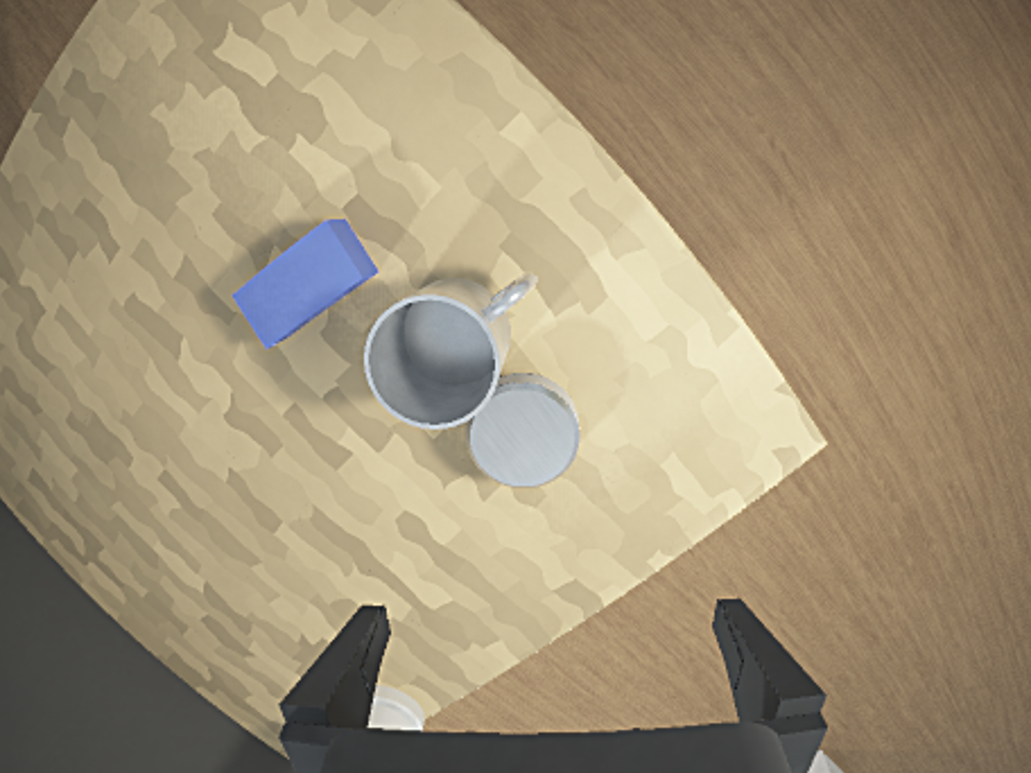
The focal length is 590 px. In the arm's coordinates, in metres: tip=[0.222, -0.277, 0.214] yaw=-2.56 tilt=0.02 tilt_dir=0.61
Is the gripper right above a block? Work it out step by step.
Block: at (304, 281)
Spot straight below the gripper: (554, 364)
Offset right in the image ≈ -0.175 m
Offset up in the image ≈ 0.078 m
Image right, in the arm's axes = (cos(yaw), sin(yaw)) = (cos(-2.56), sin(-2.56)) = (-0.836, -0.549)
Image up, in the arm's axes = (-sin(yaw), cos(yaw)) = (0.549, -0.836)
Move = offset right × image right + offset up × image up = -0.175 × (-0.836, -0.549) + 0.078 × (0.549, -0.836) = (0.189, 0.031) m
New position = tip + move = (0.222, -0.277) + (0.189, 0.031) = (0.411, -0.246) m
Length of the move = √(0.189² + 0.031²) = 0.192 m
Lined up (within 0.02 m)? 0.192 ≥ 0.02, so no
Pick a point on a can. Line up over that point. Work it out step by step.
Can: at (525, 432)
Spot straight below the gripper: (554, 364)
Offset right in the image ≈ -0.022 m
Offset up in the image ≈ -0.042 m
Image right, in the arm's axes = (cos(yaw), sin(yaw)) = (cos(-2.56), sin(-2.56)) = (-0.836, -0.549)
Image up, in the arm's axes = (-sin(yaw), cos(yaw)) = (0.549, -0.836)
Move = offset right × image right + offset up × image up = -0.022 × (-0.836, -0.549) + (-0.042) × (0.549, -0.836) = (-0.005, 0.047) m
New position = tip + move = (0.222, -0.277) + (-0.005, 0.047) = (0.217, -0.230) m
Length of the move = √((-0.005)² + 0.047²) = 0.047 m
Lined up before the move (within 0.02 m)? 0.047 ≥ 0.02, so no
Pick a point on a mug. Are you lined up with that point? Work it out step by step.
Mug: at (442, 351)
Spot straight below the gripper: (554, 364)
Offset right in the image ≈ -0.085 m
Offset up in the image ≈ 0.013 m
Image right, in the arm's axes = (cos(yaw), sin(yaw)) = (cos(-2.56), sin(-2.56)) = (-0.836, -0.549)
Image up, in the arm's axes = (-sin(yaw), cos(yaw)) = (0.549, -0.836)
Move = offset right × image right + offset up × image up = -0.085 × (-0.836, -0.549) + 0.013 × (0.549, -0.836) = (0.078, 0.036) m
New position = tip + move = (0.222, -0.277) + (0.078, 0.036) = (0.300, -0.241) m
Length of the move = √(0.078² + 0.036²) = 0.086 m
Lined up (within 0.02 m)? 0.086 ≥ 0.02, so no
